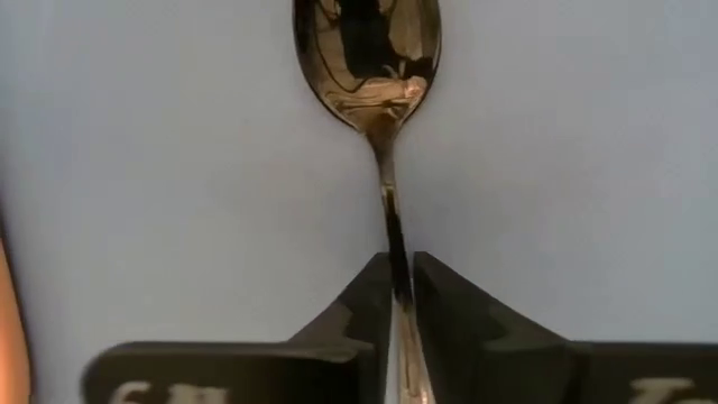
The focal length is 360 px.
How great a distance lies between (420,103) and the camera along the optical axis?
9.8 cm

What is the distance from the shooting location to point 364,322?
63 mm

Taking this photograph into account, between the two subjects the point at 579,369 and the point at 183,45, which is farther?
the point at 183,45

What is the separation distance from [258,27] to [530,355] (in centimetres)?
10.0

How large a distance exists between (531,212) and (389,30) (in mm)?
61

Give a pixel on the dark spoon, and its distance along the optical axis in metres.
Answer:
[365, 56], 0.097 metres

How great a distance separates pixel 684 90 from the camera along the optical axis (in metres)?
0.089

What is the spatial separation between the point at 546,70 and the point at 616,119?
0.022 meters

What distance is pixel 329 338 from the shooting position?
5.8cm

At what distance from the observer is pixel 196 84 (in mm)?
103

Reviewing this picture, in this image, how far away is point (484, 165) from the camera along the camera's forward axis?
0.317ft

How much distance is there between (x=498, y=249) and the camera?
0.099 m

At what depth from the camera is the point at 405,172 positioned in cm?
10.0

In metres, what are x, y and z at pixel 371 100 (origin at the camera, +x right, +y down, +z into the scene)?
(0.003, -0.028, 0.098)

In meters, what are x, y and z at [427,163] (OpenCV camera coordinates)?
(0.018, -0.012, 0.099)

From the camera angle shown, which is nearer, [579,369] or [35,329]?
[579,369]

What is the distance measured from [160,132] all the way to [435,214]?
83mm
